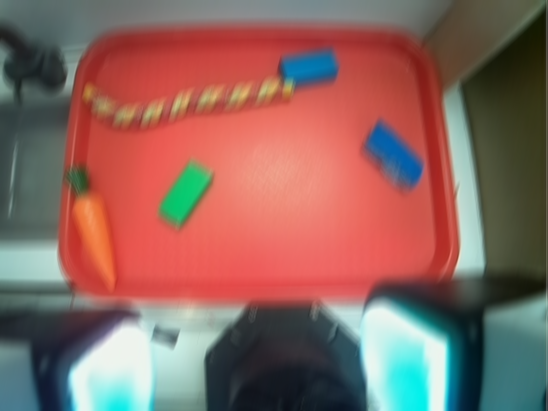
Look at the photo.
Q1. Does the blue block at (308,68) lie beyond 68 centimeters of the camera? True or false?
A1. False.

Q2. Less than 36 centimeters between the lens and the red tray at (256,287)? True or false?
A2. True.

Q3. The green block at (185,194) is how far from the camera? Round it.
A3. Roughly 28 centimeters.

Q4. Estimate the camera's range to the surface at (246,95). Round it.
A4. Roughly 30 centimeters.

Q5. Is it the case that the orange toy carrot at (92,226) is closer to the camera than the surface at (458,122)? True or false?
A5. True.

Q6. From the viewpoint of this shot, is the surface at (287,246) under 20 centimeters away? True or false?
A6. False.

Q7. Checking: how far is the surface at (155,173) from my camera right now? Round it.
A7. Roughly 30 centimeters.

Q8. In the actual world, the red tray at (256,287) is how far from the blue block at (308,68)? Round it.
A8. Roughly 24 centimeters.

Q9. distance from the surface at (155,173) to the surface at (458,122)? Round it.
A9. Roughly 36 centimeters.

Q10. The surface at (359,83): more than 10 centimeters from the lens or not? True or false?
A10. True.

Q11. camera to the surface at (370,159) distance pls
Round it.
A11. Roughly 31 centimeters.

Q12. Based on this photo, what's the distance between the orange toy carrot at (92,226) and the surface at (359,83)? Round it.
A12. Roughly 32 centimeters.

